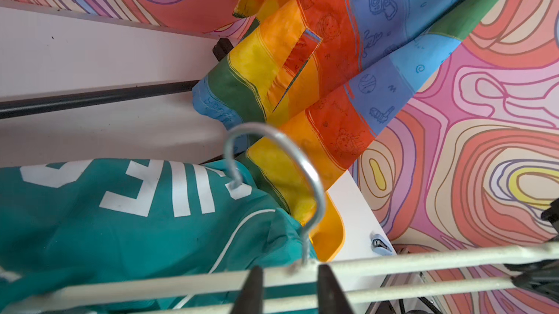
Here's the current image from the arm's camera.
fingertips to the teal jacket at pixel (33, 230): 16 cm
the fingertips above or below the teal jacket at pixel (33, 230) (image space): below
